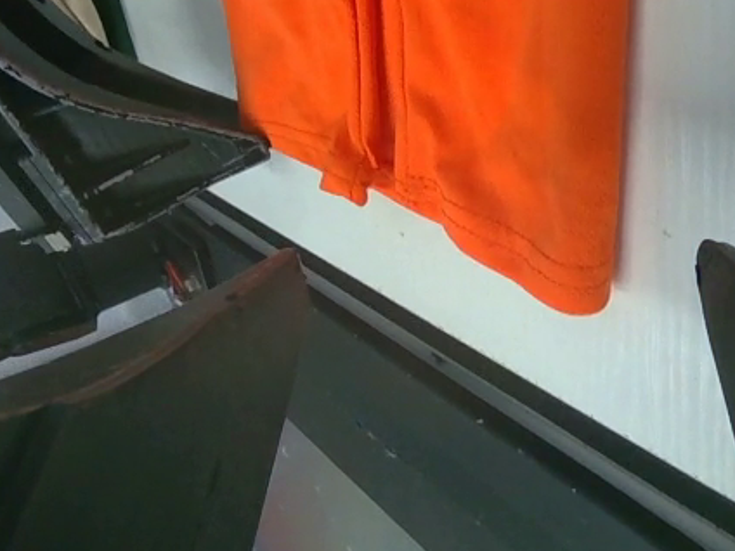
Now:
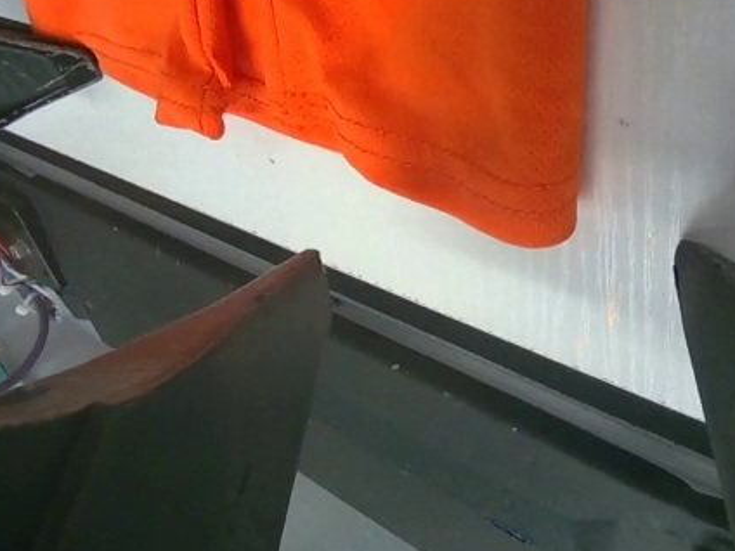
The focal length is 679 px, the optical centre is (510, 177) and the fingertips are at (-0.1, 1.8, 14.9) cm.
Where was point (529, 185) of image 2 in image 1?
[571, 266]
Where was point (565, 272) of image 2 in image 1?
[620, 351]
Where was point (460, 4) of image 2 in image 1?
[536, 127]
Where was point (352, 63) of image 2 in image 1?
[457, 160]
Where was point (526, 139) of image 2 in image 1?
[569, 230]
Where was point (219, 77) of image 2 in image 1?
[370, 159]
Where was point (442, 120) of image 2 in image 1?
[515, 209]
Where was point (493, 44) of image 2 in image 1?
[558, 160]
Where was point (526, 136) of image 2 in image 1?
[570, 227]
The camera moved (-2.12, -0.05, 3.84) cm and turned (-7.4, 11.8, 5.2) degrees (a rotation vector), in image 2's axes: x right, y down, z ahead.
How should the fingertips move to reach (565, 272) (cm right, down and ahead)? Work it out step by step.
Match in image 1: (620, 351)
Lens distortion: small
Without the rotation = (620, 351) rotated by (7.4, -11.8, -5.2) degrees = (489, 254)
Disparity in x = 489 - 565 = -76 px
Pixels from centre = 489 - 510 = -21 px
Depth = (focal length * move right - pixels from centre * move ahead) / disparity = (679 * (-2.12) - (-21) * 3.84) / (-76) = (-1439.48 - (-80.64)) / (-76) = -1358.84 / (-76) = 17.9 cm
Right of the camera = (x - centre x) * depth / focal length = (565 - 510) * 17.9 / 679 = 1.4 cm
Down from the camera = (y - centre y) * depth / focal length = (272 - 177) * 17.9 / 679 = 2.5 cm
From the fingertips = (right, down, depth) - fingertips = (1.4, 2.5, 17.9) - (-0.1, 1.8, 14.9) = (1.5, 0.7, 3.0) cm
Is that point where the fingertips would close? no
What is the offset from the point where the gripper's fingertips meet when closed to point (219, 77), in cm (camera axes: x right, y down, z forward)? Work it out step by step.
Match in image 1: (370, 159)
Lens distortion: too large to triangulate
Estimated depth ≈ 18.6 cm
Right of the camera = (x - centre x) * depth / focal length = (219 - 510) * 18.6 / 679 = -8.0 cm
Down from the camera = (y - centre y) * depth / focal length = (77 - 177) * 18.6 / 679 = -2.7 cm
From the fingertips = (right, down, depth) - fingertips = (-8.0, -2.7, 18.6) - (-0.1, 1.8, 14.9) = (-7.9, -4.5, 3.7) cm
Is that point where the fingertips would close? no
